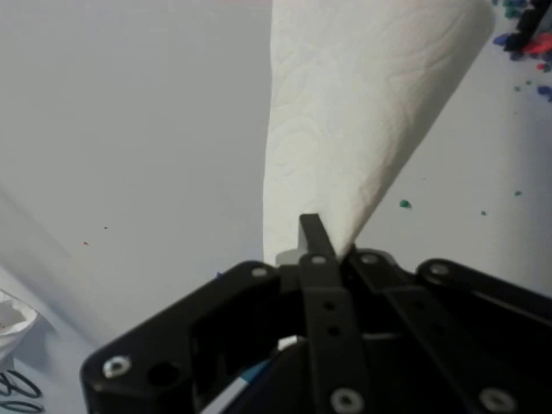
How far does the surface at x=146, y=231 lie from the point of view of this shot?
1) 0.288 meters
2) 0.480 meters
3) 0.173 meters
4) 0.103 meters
2
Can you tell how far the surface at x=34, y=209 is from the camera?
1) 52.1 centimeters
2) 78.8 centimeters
1
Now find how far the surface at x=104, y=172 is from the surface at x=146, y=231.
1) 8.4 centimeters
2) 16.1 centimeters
1
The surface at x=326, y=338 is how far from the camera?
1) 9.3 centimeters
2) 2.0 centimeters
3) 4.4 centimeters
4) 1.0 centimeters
1
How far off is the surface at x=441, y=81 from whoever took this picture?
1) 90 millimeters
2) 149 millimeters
2
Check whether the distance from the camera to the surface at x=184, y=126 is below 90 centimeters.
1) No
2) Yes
2
